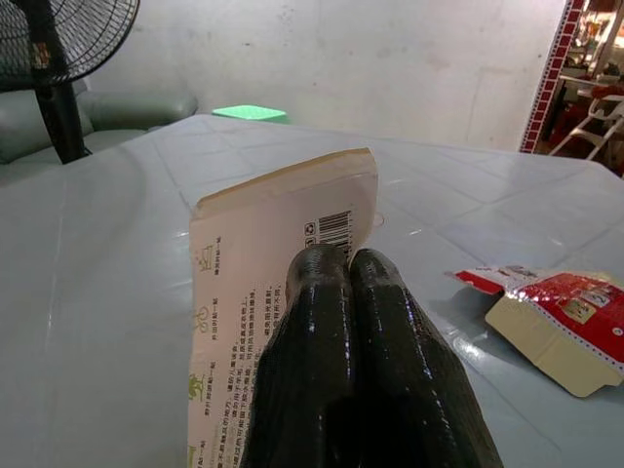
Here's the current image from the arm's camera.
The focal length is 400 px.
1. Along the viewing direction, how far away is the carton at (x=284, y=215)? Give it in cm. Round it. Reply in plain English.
The camera is 13 cm from the carton at (x=284, y=215).
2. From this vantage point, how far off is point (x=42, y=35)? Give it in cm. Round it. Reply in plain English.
It's about 69 cm away.
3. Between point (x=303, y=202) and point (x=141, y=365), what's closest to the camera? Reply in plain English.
Point (x=303, y=202), by the look of it.
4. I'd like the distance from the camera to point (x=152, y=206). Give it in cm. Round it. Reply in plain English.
Its depth is about 42 cm.
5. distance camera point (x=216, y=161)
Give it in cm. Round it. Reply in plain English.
Roughly 56 cm.
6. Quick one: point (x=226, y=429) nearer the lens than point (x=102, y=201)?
Yes.
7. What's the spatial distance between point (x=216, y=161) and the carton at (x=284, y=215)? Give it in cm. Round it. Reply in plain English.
The distance is about 47 cm.
